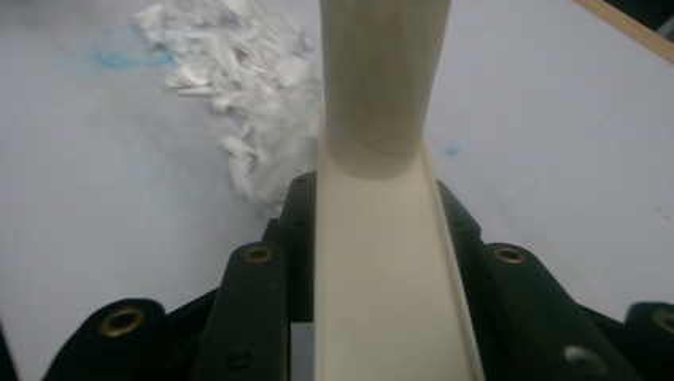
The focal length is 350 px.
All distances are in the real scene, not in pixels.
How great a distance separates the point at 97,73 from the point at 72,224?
0.099m

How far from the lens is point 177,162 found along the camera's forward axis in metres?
0.178

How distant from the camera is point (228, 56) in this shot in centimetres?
22.2

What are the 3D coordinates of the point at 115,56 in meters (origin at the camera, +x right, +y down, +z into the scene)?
(-0.135, -0.082, 0.210)

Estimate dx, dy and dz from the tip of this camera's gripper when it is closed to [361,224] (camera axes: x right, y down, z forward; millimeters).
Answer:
(-3, 2, -31)

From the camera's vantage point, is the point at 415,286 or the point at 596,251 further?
the point at 596,251

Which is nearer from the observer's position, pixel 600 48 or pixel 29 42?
pixel 29 42

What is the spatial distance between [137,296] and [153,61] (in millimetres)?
146

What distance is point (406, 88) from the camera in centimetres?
8.1

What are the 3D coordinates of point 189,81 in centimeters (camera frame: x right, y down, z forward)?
(-8.7, -6.5, 20.5)

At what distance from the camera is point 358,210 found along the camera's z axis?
85mm

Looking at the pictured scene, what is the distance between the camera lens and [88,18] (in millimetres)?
224

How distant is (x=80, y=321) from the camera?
0.443ft

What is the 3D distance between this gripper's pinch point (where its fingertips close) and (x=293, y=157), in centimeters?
8.7

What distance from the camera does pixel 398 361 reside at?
0.201ft

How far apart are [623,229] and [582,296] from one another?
6.1cm

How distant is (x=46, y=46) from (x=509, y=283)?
0.270m

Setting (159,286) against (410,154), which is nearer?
(410,154)

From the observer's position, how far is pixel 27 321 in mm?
132

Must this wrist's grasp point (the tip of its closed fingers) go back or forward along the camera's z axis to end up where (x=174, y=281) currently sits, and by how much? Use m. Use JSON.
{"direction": "forward", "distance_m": 0.035}

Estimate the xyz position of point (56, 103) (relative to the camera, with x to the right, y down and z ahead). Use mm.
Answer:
(-152, -47, 186)

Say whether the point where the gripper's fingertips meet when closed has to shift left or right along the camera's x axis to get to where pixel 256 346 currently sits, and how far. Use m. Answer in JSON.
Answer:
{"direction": "left", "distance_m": 0.021}

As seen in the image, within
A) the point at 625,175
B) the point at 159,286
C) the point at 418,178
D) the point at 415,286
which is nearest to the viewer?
the point at 415,286

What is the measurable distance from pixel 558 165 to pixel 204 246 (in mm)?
219

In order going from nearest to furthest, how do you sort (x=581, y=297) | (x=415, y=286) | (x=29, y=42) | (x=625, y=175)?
(x=415, y=286), (x=581, y=297), (x=29, y=42), (x=625, y=175)

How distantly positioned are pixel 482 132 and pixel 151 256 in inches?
8.03

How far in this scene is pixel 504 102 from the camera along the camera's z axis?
0.247m
